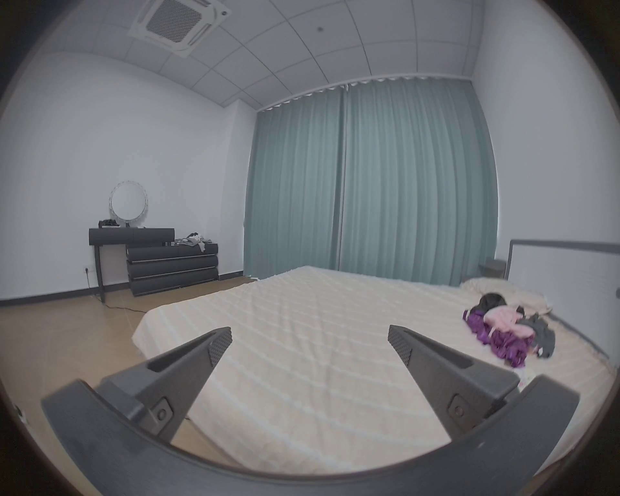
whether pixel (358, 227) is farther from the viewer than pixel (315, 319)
yep

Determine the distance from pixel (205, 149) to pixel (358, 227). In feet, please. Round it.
about 8 ft

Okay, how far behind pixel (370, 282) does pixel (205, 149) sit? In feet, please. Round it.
about 3 ft

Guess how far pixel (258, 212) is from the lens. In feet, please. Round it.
about 8 ft

